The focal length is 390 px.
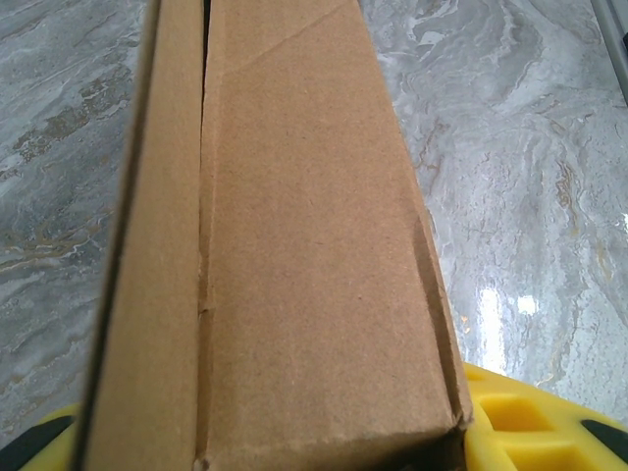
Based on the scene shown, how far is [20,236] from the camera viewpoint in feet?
0.83

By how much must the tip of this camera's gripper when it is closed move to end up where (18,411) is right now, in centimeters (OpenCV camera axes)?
(-16.0, 5.8, 10.9)

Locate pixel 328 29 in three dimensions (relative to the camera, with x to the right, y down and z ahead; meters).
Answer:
(0.003, -0.056, 0.104)

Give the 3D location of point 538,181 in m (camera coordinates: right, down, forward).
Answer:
(0.183, -0.046, 0.319)

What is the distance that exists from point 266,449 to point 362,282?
0.03 metres

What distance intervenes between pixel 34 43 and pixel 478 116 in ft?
1.36

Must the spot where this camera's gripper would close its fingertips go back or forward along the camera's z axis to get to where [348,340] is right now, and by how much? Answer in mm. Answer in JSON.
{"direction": "back", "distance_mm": 28}

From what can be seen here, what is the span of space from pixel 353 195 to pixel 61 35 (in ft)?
1.37

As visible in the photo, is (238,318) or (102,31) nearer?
(238,318)

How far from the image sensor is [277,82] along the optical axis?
9.3 cm

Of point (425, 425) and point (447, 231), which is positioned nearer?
point (425, 425)

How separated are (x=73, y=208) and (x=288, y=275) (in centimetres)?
25.8

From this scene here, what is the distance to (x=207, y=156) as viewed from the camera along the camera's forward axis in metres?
0.08

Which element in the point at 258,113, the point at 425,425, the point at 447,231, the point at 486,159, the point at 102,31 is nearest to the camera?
the point at 425,425

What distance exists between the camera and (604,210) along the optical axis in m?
0.31

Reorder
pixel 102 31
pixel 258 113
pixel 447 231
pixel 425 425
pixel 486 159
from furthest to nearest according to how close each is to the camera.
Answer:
pixel 102 31
pixel 486 159
pixel 447 231
pixel 258 113
pixel 425 425

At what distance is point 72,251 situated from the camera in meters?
0.25

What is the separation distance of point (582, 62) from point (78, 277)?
516 mm

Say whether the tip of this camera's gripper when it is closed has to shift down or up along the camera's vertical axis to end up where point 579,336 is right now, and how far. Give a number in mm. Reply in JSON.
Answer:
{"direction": "down", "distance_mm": 31}

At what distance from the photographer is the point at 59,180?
0.28 meters

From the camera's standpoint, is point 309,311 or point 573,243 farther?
point 573,243

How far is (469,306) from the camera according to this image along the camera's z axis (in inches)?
10.05

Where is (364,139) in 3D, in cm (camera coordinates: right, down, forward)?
(1.0, -2.2, 8.7)

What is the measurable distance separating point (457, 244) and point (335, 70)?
0.21m

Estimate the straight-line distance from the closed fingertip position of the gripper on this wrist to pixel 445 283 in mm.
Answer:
190

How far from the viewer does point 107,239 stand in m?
0.26

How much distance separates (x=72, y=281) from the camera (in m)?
0.24
